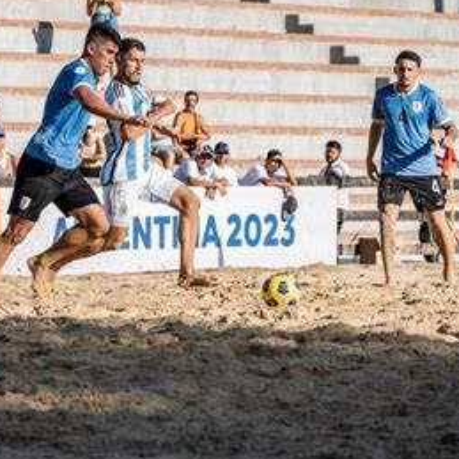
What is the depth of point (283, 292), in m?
14.22
